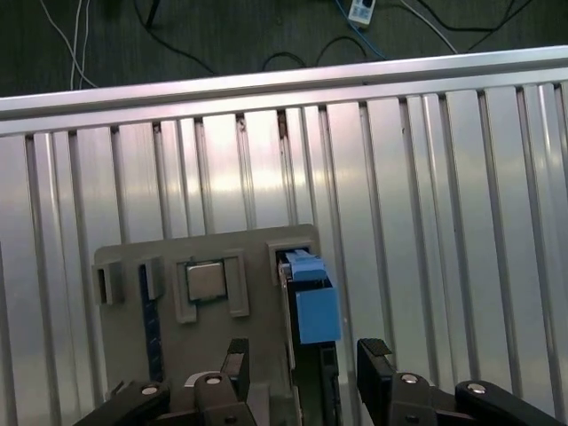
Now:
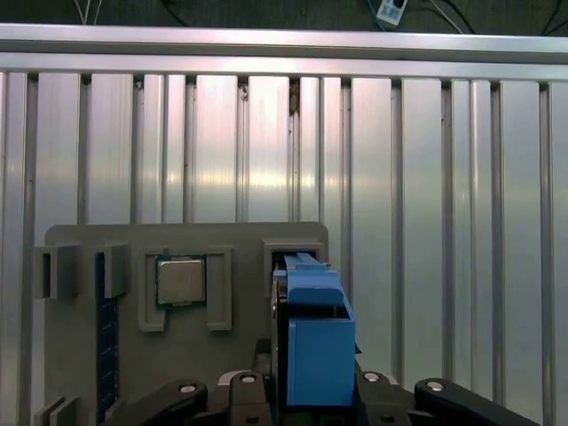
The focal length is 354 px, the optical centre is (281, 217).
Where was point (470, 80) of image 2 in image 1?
[422, 95]
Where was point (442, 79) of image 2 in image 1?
[399, 97]
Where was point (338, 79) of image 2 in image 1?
[315, 106]
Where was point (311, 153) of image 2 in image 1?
[300, 169]
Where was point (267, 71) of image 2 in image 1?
[258, 107]
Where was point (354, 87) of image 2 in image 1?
[329, 111]
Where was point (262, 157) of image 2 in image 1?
[262, 175]
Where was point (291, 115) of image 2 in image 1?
[281, 140]
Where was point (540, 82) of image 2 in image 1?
[478, 90]
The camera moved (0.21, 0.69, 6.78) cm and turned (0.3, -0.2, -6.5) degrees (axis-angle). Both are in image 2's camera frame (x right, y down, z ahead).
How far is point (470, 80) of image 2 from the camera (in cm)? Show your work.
Match in image 1: (422, 95)
Lens distortion: small
Corrected for the turn = (422, 95) rotated by (-0.3, 0.2, 6.5) degrees = (436, 114)
Parallax in x = 436 - 470 = -34 px
Pixels from centre = 436 - 281 = 155 px
Depth = (focal length * move right - pixels from centre * move ahead) / parallax = (354 * 0.21 - 155 * 6.78) / (-34) = (74.34 - 1050.9) / (-34) = -976.56 / (-34) = 28.7 cm
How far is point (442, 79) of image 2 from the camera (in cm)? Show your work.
Match in image 1: (399, 97)
Lens distortion: small
Corrected for the turn = (399, 97) rotated by (-0.3, 0.2, 6.5) degrees = (413, 113)
Parallax in y = 113 - 79 = 34 px
Pixels from centre = 113 - 217 = -104 px
Depth = (focal length * move down - pixels from centre * move ahead) / parallax = (354 * 0.69 - (-104) * 6.78) / 34 = (244.26 - (-705.12)) / 34 = 949.38 / 34 = 27.9 cm
